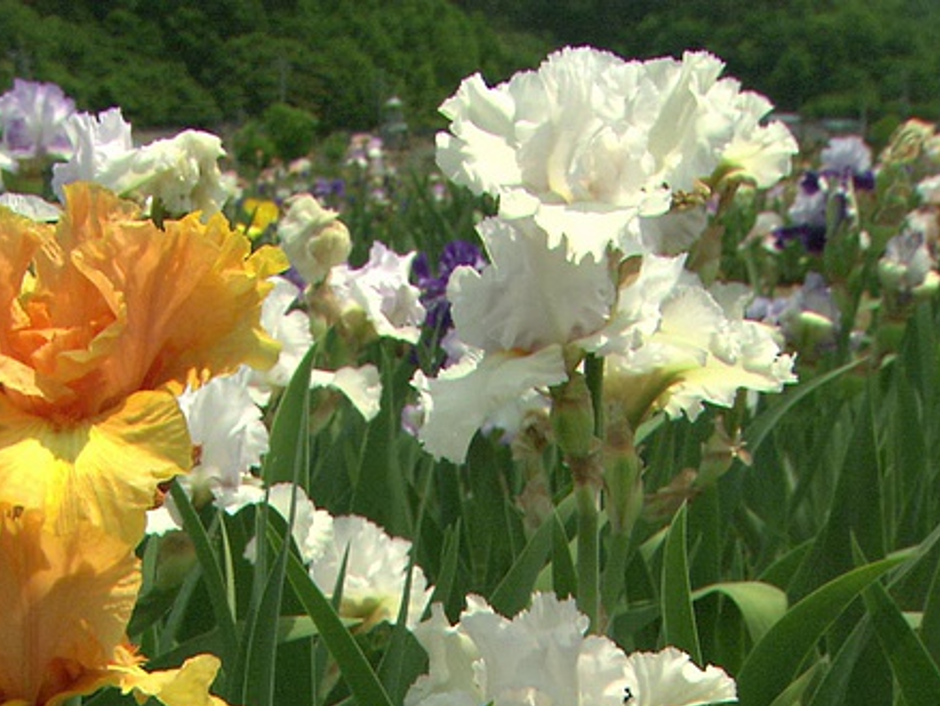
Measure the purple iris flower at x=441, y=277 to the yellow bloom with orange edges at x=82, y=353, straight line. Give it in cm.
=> 131.6
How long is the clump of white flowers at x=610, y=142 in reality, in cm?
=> 14.8
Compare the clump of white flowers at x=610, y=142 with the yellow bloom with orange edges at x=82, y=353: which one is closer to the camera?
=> yellow bloom with orange edges
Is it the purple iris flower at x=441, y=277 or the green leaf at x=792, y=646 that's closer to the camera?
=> green leaf
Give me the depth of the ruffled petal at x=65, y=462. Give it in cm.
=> 74.2
